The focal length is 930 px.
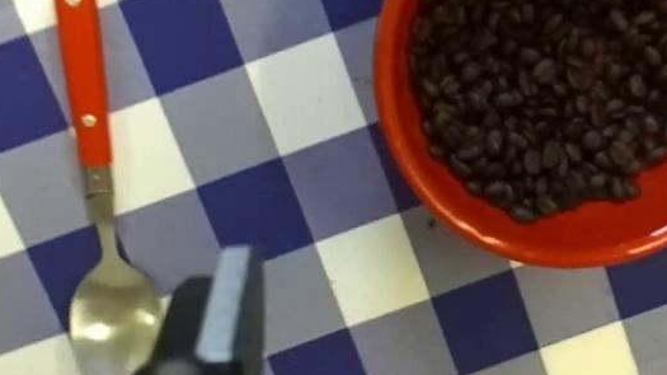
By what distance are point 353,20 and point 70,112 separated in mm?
130

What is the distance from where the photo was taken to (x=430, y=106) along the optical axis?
391 mm

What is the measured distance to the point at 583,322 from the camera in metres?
0.442

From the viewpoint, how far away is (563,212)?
0.400 meters

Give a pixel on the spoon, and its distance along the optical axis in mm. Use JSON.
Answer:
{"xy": [97, 159], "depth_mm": 404}

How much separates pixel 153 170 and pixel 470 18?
0.154 meters

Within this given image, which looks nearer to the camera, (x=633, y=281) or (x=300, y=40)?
(x=300, y=40)

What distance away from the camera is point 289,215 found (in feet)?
1.385

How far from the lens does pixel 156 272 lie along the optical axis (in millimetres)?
426

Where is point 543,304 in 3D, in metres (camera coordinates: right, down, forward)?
(0.099, 0.055, 0.439)

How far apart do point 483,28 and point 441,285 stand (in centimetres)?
12.1

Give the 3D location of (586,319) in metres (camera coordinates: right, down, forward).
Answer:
(0.120, 0.063, 0.442)

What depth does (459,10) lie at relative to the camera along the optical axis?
38.5 cm

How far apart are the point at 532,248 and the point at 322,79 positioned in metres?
0.116

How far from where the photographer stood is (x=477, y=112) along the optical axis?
1.297 ft

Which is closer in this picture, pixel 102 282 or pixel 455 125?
pixel 455 125

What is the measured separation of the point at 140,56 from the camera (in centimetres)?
40.1

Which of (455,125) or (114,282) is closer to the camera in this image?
(455,125)
